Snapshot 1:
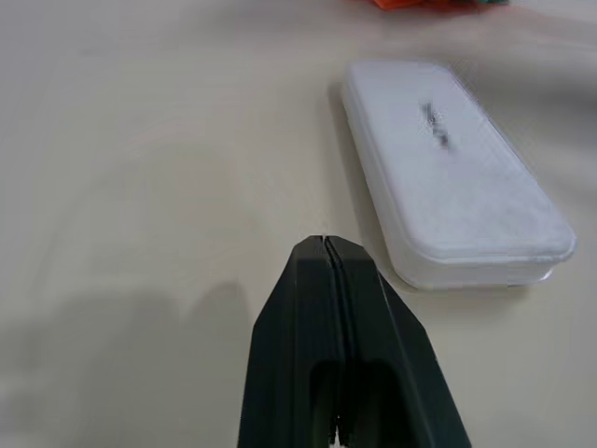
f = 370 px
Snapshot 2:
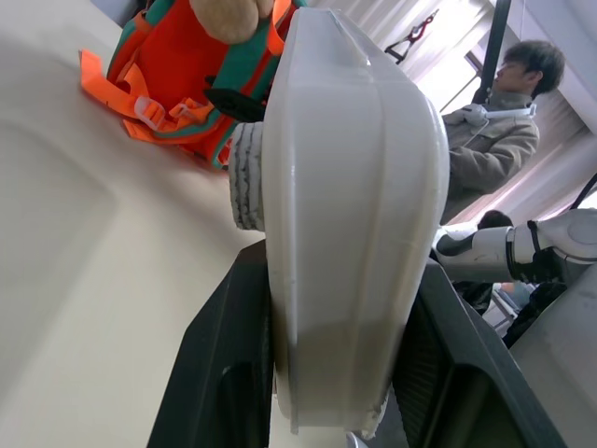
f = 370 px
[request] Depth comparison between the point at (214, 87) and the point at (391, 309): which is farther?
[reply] the point at (214, 87)
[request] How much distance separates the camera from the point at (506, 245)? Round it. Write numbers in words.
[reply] forty centimetres
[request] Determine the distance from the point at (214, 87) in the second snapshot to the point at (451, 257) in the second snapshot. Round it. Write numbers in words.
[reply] thirty-four centimetres
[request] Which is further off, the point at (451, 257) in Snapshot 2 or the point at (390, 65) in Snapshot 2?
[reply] the point at (451, 257) in Snapshot 2
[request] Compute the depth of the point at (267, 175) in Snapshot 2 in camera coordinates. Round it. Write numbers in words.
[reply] six centimetres
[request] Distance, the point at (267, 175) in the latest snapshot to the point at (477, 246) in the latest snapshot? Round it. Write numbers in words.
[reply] forty-three centimetres
